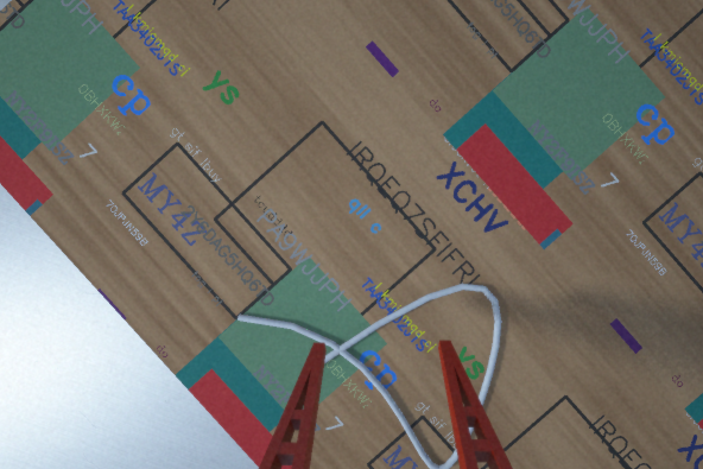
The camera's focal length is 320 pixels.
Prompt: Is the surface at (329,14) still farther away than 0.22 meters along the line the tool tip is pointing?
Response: no

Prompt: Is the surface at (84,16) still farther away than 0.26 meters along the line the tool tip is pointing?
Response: no

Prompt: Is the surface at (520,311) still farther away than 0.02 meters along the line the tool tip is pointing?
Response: yes

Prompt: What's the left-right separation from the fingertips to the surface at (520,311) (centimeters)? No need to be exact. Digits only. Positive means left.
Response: -7

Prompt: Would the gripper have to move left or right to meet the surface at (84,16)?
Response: left

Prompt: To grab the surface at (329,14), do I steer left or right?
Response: left

